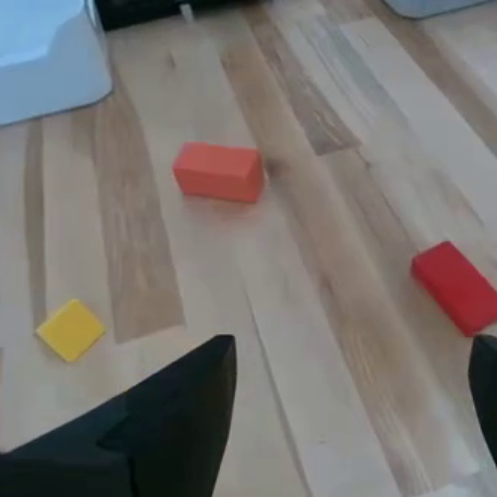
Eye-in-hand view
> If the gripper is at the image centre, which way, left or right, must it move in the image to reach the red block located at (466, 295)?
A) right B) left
A)
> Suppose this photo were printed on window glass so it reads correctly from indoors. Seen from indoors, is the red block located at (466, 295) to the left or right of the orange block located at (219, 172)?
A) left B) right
B)
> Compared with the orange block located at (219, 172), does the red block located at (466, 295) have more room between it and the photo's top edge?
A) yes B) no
A)
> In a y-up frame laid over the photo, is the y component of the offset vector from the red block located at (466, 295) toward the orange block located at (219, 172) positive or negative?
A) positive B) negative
A)
